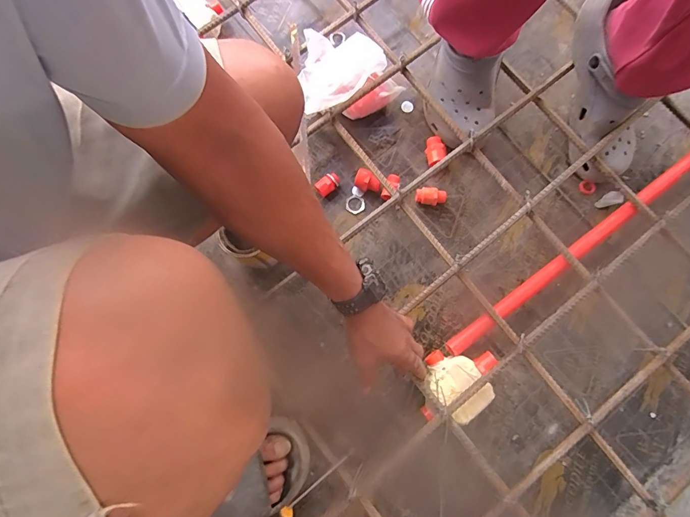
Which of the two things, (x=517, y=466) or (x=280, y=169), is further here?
(x=517, y=466)

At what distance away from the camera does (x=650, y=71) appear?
511mm

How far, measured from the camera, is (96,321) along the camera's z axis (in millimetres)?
166

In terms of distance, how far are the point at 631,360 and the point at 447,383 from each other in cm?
31.4

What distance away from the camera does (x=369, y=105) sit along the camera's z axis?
0.692 meters

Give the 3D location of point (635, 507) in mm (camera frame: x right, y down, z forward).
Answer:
(452, 387, 579)

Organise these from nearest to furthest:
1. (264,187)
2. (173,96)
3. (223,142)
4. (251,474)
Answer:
(173,96)
(223,142)
(264,187)
(251,474)

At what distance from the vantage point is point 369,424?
615 mm

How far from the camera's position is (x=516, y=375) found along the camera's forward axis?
2.015 ft

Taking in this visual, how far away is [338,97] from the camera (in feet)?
2.059

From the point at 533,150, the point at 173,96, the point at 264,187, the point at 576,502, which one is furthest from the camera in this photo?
the point at 533,150

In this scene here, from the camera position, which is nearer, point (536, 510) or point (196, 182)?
point (196, 182)

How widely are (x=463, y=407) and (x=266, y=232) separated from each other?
1.295ft

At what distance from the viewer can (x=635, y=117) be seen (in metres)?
0.637

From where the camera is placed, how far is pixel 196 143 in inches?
12.16

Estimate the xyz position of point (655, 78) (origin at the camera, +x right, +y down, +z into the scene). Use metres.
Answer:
(0.430, -0.250, 0.513)

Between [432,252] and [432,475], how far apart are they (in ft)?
1.124

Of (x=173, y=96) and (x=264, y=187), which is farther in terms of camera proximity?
(x=264, y=187)

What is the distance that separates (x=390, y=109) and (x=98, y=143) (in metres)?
0.494

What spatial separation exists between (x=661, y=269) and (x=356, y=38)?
663mm

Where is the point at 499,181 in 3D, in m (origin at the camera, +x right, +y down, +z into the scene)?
(0.257, -0.127, 0.635)

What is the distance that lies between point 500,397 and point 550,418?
83 millimetres

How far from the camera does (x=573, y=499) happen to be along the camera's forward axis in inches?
22.79
